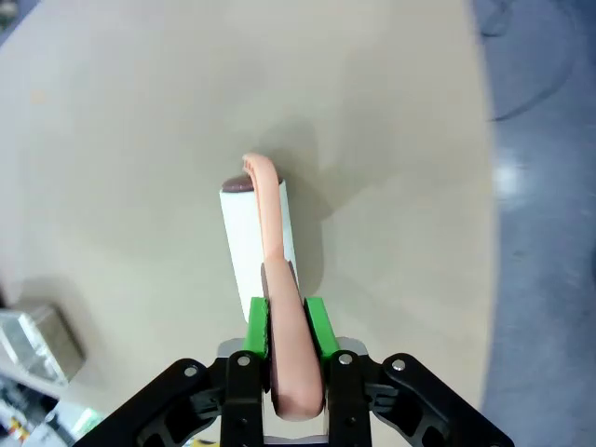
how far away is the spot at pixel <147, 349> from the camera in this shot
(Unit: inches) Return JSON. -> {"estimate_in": 13.8}
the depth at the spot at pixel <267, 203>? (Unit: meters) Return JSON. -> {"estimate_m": 0.184}
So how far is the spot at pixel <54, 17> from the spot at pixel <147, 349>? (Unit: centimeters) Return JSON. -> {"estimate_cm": 38.6}
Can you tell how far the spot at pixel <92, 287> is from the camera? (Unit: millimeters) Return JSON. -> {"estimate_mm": 338}
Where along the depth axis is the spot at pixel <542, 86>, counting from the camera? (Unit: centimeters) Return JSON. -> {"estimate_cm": 78.1}
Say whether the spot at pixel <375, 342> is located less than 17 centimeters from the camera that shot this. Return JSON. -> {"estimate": false}
